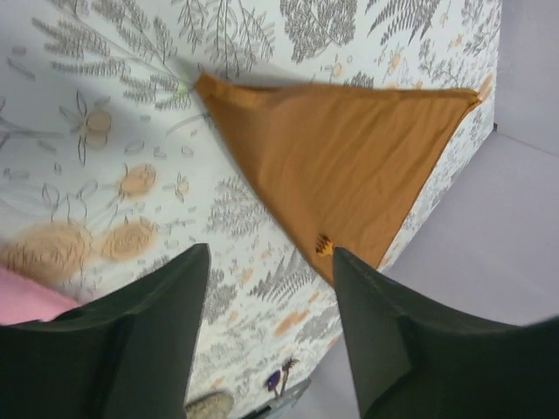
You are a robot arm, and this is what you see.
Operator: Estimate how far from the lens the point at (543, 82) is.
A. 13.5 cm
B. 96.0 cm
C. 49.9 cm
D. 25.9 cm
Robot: C.
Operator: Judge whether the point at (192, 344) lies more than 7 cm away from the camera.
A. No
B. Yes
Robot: B.
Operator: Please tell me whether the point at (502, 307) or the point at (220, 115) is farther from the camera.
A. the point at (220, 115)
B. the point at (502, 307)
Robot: B.
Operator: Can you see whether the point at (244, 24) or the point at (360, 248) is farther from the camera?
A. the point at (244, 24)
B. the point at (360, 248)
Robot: B.
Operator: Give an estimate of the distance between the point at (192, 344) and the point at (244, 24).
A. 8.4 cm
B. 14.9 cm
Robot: B.
